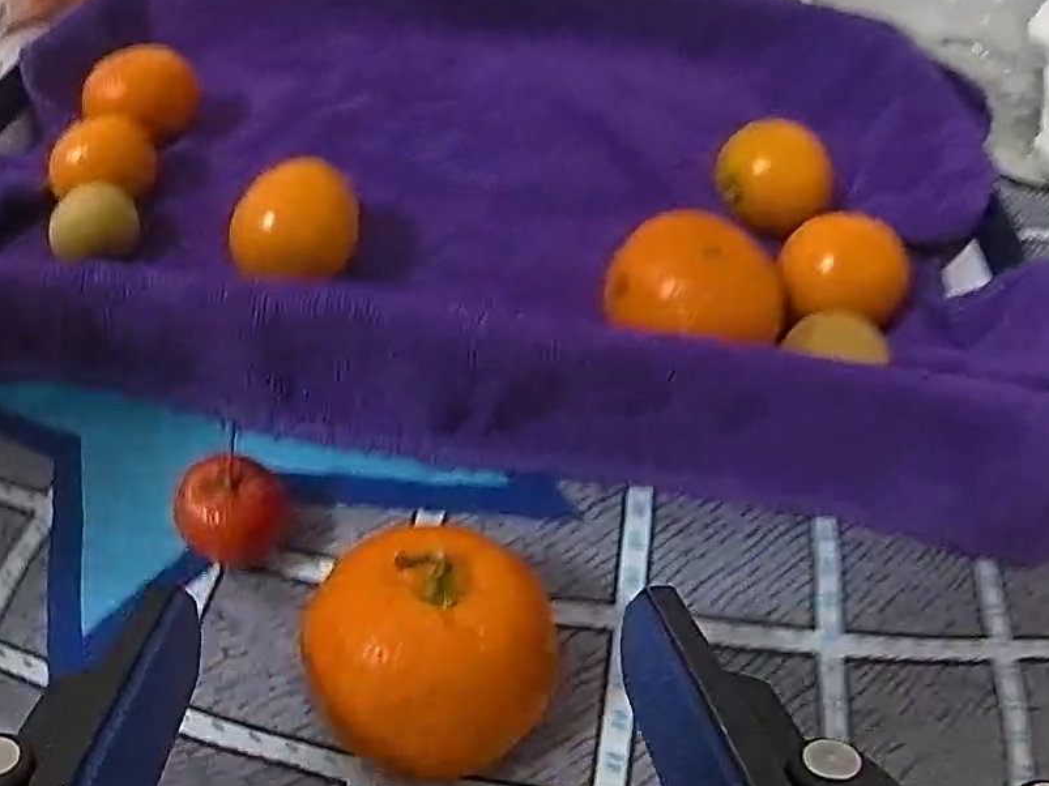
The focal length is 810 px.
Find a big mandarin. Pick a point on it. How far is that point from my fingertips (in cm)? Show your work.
Where the fingertips would meet: pixel (418, 615), depth ≈ 12.9 cm
Big mandarin: pixel (427, 637), depth ≈ 11.6 cm
Ahead = object depth - fingertip depth = 11.6 - 12.9 = -1.3 cm
Right of the fingertips ≈ 0.1 cm
Down from the fingertips ≈ 0.0 cm
Total distance = √(ahead² + right² + down²) = √((-1.3)² + 0.1² + 0.0²) = 1.3 cm
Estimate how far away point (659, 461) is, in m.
0.160
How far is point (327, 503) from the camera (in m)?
0.168
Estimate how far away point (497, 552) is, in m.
0.125
